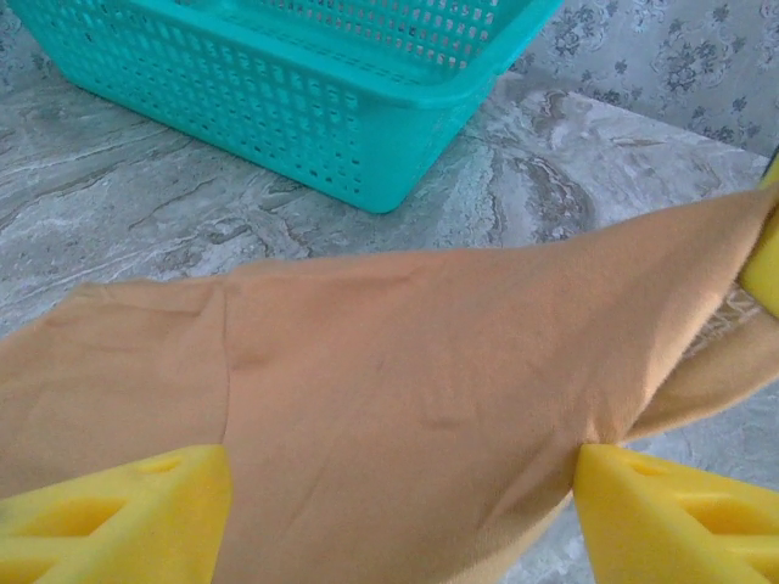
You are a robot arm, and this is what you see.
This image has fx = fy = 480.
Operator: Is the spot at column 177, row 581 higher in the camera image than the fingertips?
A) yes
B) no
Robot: B
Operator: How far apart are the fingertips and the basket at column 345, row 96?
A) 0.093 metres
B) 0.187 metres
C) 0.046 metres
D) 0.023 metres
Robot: B
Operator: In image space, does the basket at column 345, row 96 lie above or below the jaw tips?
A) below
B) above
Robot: B
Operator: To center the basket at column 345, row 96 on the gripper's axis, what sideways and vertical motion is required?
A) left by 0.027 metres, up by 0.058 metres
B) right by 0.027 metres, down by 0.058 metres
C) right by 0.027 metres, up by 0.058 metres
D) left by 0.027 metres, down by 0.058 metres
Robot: A
